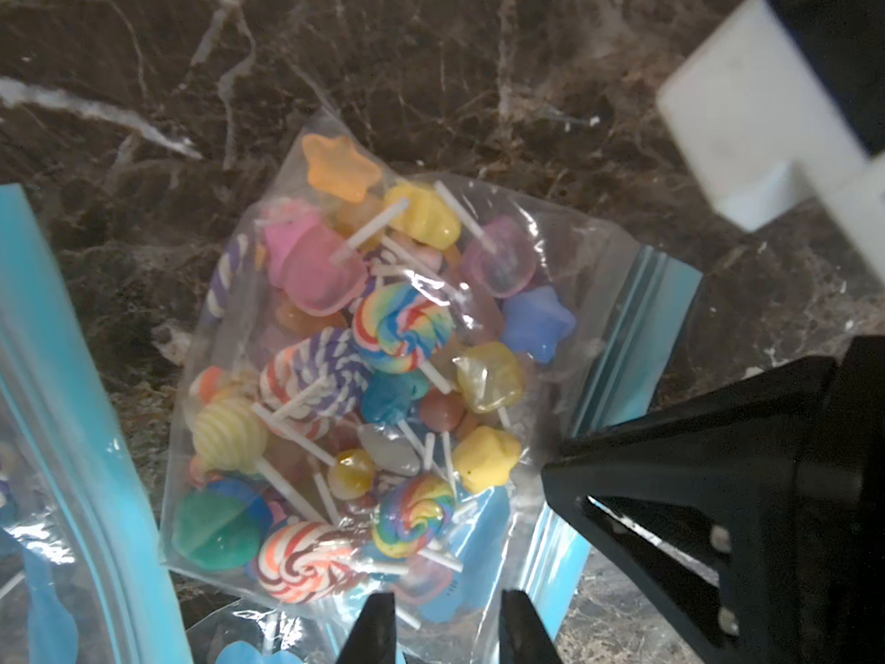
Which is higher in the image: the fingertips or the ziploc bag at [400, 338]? The ziploc bag at [400, 338].
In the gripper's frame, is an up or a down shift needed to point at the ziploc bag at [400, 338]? Up.
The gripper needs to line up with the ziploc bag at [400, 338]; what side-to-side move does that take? Left 0.013 m.
